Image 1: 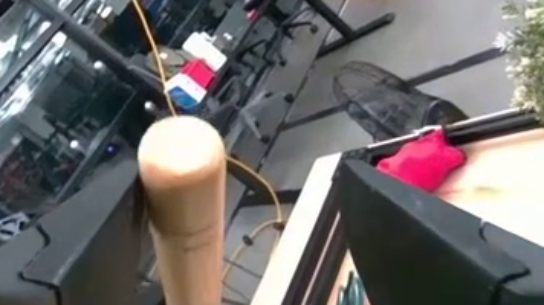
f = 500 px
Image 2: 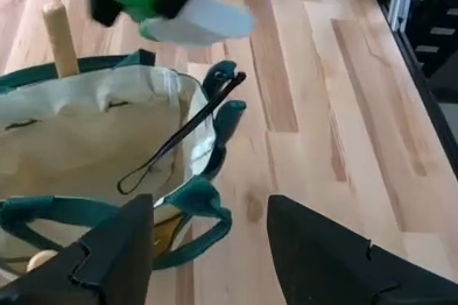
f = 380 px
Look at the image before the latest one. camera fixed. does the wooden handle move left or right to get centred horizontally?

Right

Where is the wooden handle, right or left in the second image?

Left

